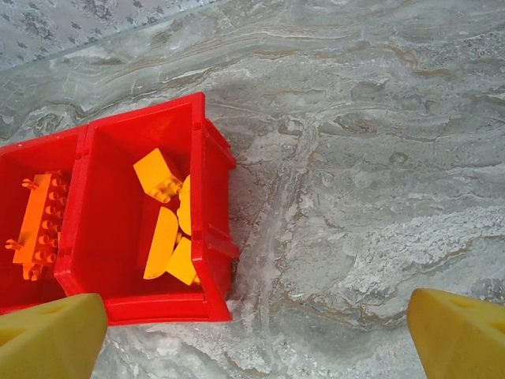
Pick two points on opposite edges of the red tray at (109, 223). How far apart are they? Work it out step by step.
Real size: about 18.1 cm
Edge pixels: (114, 116), (120, 323)
Apparent size = sqrt((120 - 114)^2 + (323 - 116)^2) = 207 px
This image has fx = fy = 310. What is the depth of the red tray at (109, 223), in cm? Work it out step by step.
Distance from the camera = focal length * real size / apparent size = 310 * 18.1 / 207 = 27.1 cm
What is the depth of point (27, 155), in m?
0.317
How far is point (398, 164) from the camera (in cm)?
26.2
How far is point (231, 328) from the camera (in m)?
0.260
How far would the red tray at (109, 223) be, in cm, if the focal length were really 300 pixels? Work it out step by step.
Distance from the camera = focal length * real size / apparent size = 300 * 18.1 / 207 = 26.2 cm
